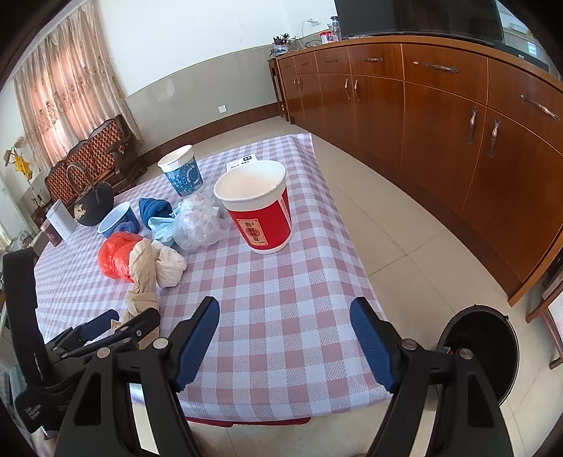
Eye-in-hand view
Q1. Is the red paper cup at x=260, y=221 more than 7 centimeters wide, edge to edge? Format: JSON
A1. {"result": false}

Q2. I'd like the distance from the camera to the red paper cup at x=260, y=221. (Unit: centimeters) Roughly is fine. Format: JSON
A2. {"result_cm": 19}

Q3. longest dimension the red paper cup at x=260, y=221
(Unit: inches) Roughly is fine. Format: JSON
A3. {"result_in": 4}

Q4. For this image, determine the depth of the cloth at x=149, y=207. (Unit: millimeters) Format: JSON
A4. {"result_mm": 276}

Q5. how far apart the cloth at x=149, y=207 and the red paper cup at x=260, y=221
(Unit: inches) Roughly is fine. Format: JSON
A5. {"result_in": 8}

